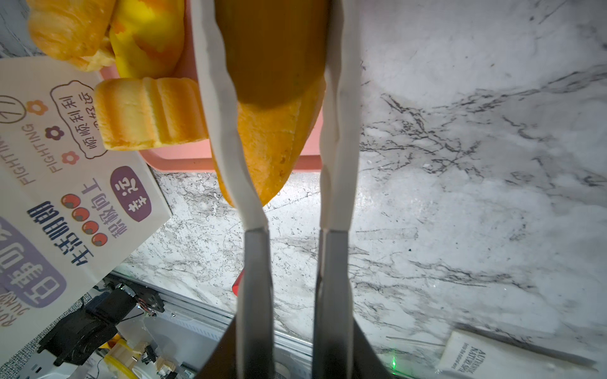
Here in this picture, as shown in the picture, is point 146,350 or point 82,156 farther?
point 146,350

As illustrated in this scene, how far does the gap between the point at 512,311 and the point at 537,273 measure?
52 mm

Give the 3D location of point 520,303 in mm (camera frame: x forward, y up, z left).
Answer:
(202, -109, -215)

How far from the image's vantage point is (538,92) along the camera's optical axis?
0.440 ft

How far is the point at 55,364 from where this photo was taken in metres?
0.392

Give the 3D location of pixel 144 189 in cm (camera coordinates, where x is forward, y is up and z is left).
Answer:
(29.3, -1.0, 20.7)

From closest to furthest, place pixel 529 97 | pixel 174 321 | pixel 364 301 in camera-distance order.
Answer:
pixel 529 97 → pixel 364 301 → pixel 174 321

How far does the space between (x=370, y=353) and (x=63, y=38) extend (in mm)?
240

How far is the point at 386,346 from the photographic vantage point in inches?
11.81

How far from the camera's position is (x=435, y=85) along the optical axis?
0.491ft

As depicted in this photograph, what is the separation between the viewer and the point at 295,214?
0.810ft

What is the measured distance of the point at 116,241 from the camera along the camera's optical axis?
0.862 ft

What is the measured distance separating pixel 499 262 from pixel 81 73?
1.460 feet

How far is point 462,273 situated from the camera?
0.682 ft

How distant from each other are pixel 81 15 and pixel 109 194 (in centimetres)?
18.5

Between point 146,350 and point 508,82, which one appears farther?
point 146,350

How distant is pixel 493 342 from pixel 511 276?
0.281 ft

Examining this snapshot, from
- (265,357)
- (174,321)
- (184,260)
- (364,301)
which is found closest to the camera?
(265,357)

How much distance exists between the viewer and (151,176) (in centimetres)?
30.0

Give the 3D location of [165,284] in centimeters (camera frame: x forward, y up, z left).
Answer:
(46.0, -20.8, 28.1)

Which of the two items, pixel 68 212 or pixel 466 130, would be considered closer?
pixel 466 130

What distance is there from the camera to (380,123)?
0.173 m
